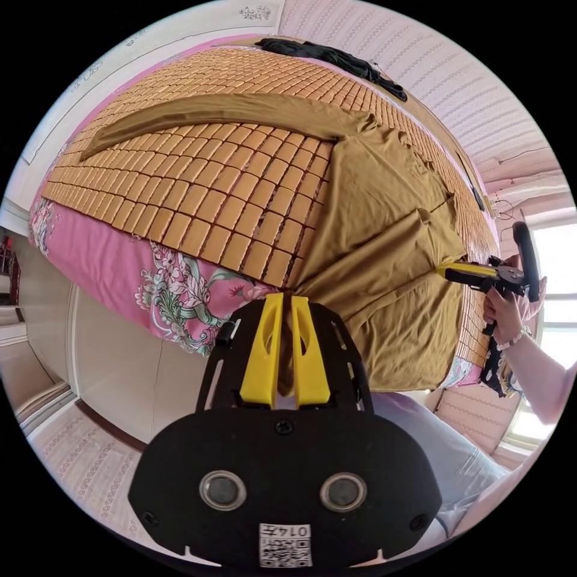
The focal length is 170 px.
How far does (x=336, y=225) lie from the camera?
0.213 metres

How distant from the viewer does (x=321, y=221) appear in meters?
0.207

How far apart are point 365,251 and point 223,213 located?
7.42 inches

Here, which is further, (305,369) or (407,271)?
(407,271)

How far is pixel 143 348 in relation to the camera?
0.619 metres

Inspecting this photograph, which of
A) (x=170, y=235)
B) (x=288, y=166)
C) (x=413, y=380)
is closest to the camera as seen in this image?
(x=170, y=235)

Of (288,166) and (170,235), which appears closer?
(170,235)

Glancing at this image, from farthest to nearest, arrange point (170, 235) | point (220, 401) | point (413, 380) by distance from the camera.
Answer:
1. point (413, 380)
2. point (170, 235)
3. point (220, 401)

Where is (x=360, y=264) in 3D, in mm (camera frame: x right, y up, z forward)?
(94, 39, 213)

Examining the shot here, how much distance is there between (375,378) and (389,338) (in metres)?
0.075

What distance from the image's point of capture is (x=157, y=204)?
6.12 inches

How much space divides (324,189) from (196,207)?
0.175 metres

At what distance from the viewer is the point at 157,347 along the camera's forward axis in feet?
2.095

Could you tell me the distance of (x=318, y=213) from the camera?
21.1 cm

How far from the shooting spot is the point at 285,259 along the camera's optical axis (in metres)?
0.196

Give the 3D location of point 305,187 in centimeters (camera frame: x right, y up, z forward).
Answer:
(2.1, 14.8, 20.8)

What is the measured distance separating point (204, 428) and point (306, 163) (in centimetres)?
29.8

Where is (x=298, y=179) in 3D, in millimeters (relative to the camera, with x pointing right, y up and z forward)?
(11, 160, 205)

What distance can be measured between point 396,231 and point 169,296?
33.7cm

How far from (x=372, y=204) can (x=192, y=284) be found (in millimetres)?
286

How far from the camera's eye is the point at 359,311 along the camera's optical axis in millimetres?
216

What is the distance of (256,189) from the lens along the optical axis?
0.192 meters

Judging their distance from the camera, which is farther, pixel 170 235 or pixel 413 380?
pixel 413 380
